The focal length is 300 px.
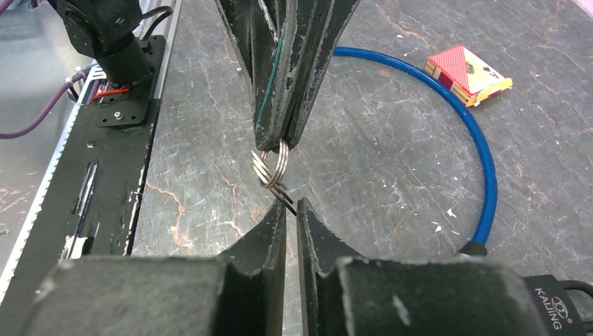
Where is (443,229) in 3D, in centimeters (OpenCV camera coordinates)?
(15.7, 6.5, 32.0)

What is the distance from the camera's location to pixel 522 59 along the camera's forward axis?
45.2 centimetres

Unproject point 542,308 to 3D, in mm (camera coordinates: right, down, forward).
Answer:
(207, 117, 252)

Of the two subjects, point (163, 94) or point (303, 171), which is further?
point (163, 94)

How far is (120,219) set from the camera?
0.344 meters

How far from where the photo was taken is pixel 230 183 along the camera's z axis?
363mm

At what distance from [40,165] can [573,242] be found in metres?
0.624

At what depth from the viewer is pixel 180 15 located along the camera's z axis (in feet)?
1.841

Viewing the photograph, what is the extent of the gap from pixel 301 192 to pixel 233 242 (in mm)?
94

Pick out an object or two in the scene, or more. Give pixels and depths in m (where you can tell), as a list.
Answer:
- looped steel key ring (271, 168)
- red-and-yellow box (466, 74): 0.411 m
- curved blue cable (483, 162)

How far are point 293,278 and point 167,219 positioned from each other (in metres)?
0.157

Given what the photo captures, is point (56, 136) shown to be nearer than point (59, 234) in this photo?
No

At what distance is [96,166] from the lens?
14.99 inches

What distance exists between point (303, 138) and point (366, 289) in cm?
36.4

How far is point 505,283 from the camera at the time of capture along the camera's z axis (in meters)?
0.033

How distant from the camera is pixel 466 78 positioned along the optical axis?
1.339ft

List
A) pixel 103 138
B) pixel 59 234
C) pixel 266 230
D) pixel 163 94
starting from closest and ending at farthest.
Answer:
pixel 266 230 → pixel 59 234 → pixel 103 138 → pixel 163 94

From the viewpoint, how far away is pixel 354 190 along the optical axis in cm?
35.0
